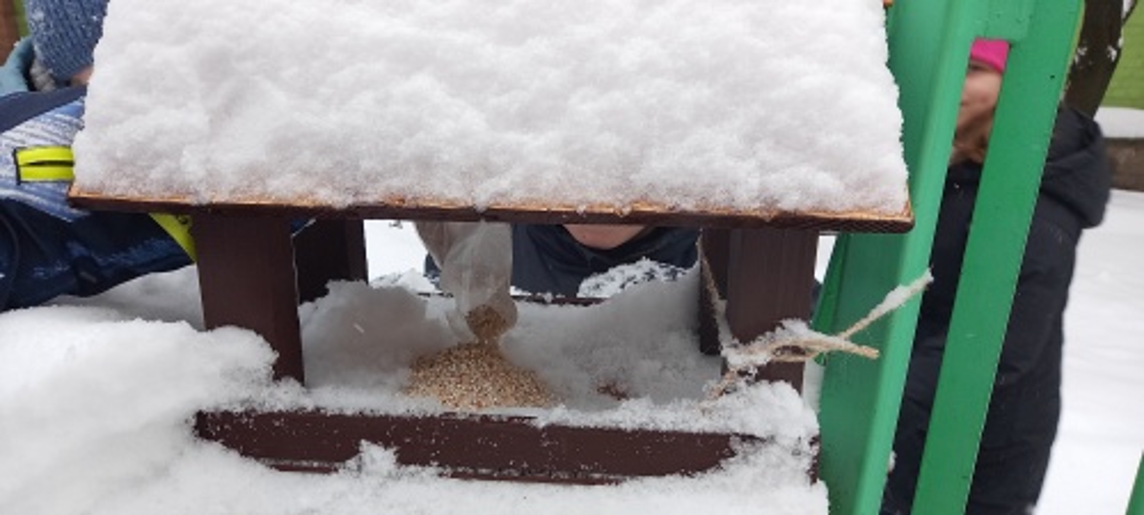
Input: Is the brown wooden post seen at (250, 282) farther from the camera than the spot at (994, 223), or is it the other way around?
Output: Probably the spot at (994, 223).
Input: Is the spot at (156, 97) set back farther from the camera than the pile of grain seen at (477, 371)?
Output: No.
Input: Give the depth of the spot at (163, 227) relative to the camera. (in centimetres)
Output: About 55.3 cm from the camera.
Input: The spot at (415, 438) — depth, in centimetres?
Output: About 55.0 cm.
